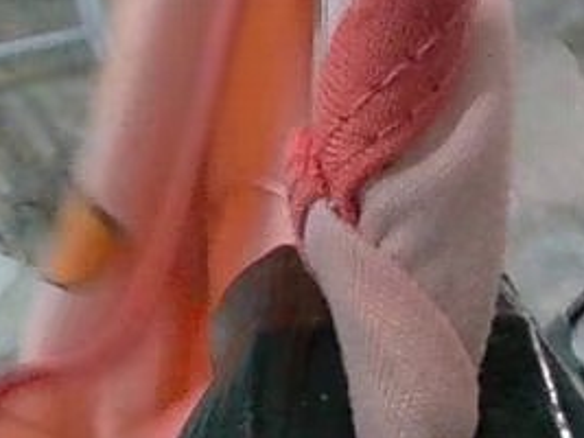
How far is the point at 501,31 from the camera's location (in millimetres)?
70

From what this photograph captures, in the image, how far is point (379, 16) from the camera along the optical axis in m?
0.07

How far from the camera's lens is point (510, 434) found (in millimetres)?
60

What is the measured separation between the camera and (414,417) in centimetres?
6.0

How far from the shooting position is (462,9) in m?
0.07

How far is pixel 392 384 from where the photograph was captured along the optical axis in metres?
0.06

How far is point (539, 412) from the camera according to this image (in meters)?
0.06

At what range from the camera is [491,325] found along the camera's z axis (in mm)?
69

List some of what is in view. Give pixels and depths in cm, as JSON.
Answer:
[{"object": "pink printed cloth garment", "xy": [396, 143], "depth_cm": 6.9}]
